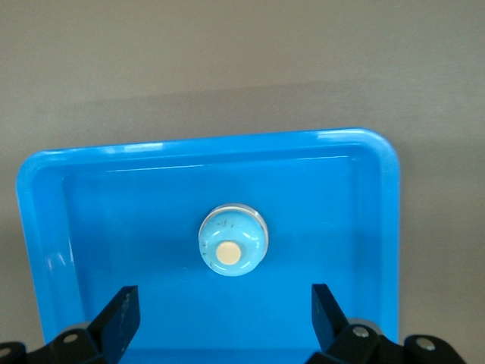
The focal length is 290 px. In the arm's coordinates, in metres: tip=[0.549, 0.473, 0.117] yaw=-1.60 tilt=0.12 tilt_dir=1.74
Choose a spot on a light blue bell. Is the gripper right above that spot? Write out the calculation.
Light blue bell: pixel (233, 240)
Spot straight below the gripper: (241, 243)
Offset right in the image ≈ -0.007 m
Offset up in the image ≈ 0.003 m
Image right, in the arm's axes = (cos(yaw), sin(yaw)) = (cos(-1.60), sin(-1.60)) = (-0.029, -1.000)
Image up, in the arm's axes = (-sin(yaw), cos(yaw)) = (1.000, -0.029)
Move = offset right · image right + offset up · image up = -0.007 · (-0.029, -1.000) + 0.003 · (1.000, -0.029) = (0.003, 0.007) m
New position = tip + move = (0.549, 0.473) + (0.003, 0.007) = (0.552, 0.480) m
Distance to move = √(0.003² + 0.007²) = 0.008 m
Lined up (within 0.02 m)? 0.008 < 0.02, so yes
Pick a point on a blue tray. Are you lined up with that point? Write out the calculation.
Blue tray: pixel (205, 145)
Spot straight below the gripper: (241, 243)
Offset right in the image ≈ -0.028 m
Offset up in the image ≈ 0.079 m
Image right, in the arm's axes = (cos(yaw), sin(yaw)) = (cos(-1.60), sin(-1.60)) = (-0.029, -1.000)
Image up, in the arm's axes = (-sin(yaw), cos(yaw)) = (1.000, -0.029)
Move = offset right · image right + offset up · image up = -0.028 · (-0.029, -1.000) + 0.079 · (1.000, -0.029) = (0.080, 0.026) m
New position = tip + move = (0.549, 0.473) + (0.080, 0.026) = (0.629, 0.499) m
Distance to move = √(0.080² + 0.026²) = 0.084 m
Lined up (within 0.02 m)? 0.084 ≥ 0.02, so no
